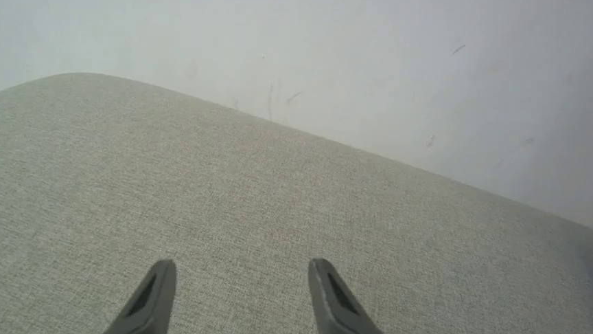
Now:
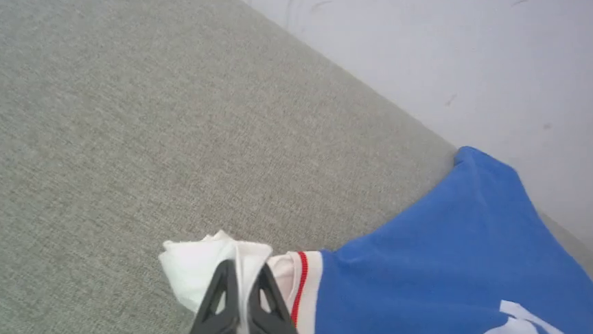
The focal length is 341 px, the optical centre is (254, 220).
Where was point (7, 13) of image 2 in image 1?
[45, 143]
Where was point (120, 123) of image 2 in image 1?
[137, 200]
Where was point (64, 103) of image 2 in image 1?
[92, 194]
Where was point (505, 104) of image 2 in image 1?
[482, 132]
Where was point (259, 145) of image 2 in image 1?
[256, 198]
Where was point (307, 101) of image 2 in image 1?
[293, 162]
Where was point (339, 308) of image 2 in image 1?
hidden
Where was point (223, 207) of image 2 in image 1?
[230, 248]
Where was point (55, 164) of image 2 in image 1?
[87, 237]
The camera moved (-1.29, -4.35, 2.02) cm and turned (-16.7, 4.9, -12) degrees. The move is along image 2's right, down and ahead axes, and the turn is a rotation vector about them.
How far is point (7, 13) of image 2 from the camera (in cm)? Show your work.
Match in image 1: (45, 143)
Lens distortion: too large to triangulate
Depth by eye ≈ 21.3 cm
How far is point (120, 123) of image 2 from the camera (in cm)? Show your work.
Match in image 1: (137, 200)
Lens distortion: small
With the camera's turn undone = (137, 200) rotated by (16.7, -4.9, 12) degrees = (112, 63)
Shift in y = 63 − 123 = -60 px
Pixels from centre = 63 − 220 = -157 px
Depth = (focal length × move down − pixels from centre × move ahead) ÷ shift = (341 × (-4.35) − (-157) × 2.02) ÷ (-60) = (-1483.35 − (-317.14)) ÷ (-60) = -1166.21 ÷ (-60) = 19.4 cm
